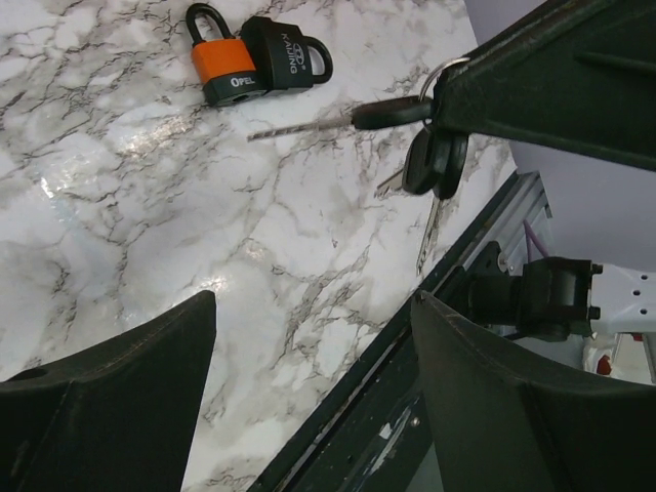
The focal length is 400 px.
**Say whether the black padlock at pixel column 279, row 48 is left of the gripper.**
Yes

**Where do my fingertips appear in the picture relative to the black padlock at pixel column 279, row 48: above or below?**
Below

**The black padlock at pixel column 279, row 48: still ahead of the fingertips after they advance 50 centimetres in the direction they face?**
No

